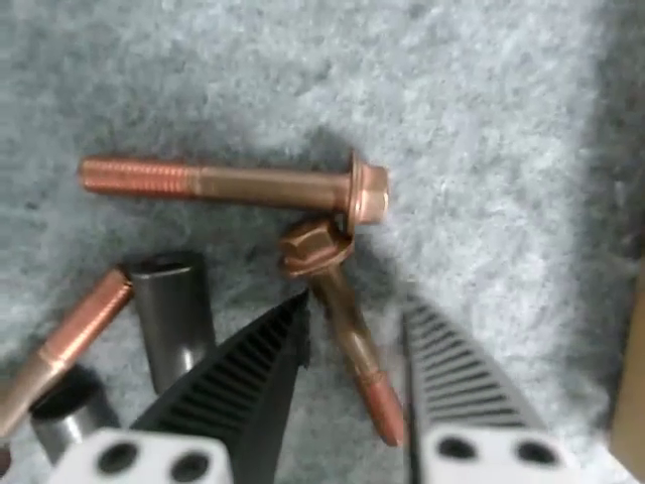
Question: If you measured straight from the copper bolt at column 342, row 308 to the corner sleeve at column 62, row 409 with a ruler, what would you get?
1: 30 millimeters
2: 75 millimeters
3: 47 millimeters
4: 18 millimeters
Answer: 2: 75 millimeters

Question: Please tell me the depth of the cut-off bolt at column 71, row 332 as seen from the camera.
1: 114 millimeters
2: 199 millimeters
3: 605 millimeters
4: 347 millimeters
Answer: 1: 114 millimeters

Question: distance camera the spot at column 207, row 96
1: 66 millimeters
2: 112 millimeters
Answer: 2: 112 millimeters

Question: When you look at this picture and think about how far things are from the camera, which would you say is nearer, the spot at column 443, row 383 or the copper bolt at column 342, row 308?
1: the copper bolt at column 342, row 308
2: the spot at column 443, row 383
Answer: 2: the spot at column 443, row 383

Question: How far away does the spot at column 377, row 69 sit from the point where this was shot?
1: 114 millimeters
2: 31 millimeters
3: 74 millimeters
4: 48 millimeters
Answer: 1: 114 millimeters

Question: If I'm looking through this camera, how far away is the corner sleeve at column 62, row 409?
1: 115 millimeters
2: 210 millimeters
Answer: 1: 115 millimeters

